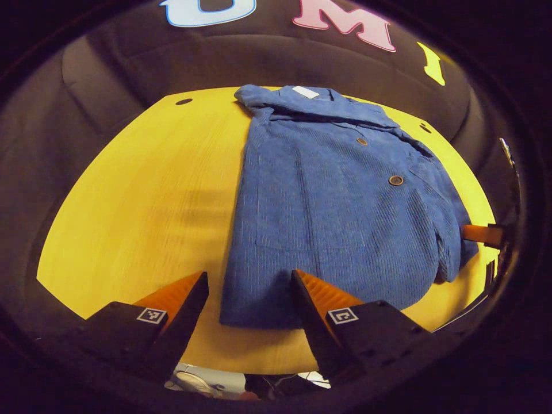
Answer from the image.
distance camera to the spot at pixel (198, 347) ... 11 centimeters.
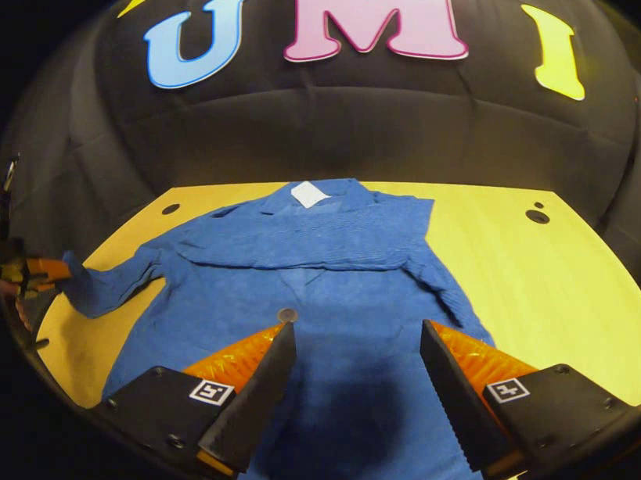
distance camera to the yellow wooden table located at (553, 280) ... 23 centimeters.
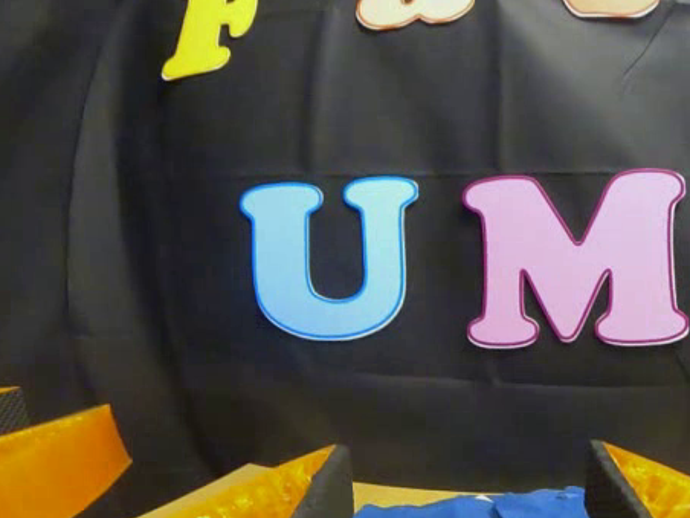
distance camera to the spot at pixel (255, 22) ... 94 centimeters.
